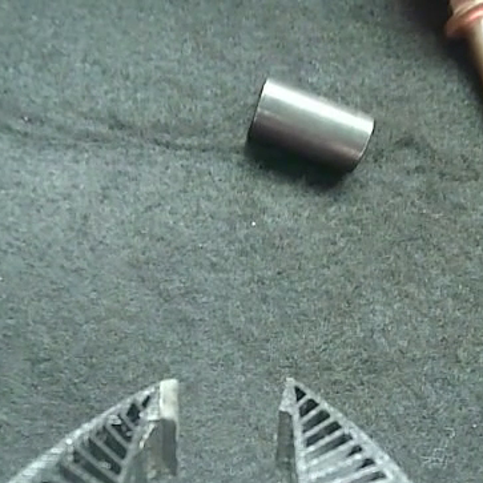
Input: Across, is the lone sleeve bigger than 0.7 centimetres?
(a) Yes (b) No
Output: (a)
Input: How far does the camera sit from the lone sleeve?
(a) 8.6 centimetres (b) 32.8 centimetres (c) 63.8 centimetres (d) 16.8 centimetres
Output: (d)
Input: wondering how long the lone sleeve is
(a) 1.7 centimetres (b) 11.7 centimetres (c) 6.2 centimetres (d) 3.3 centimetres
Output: (d)
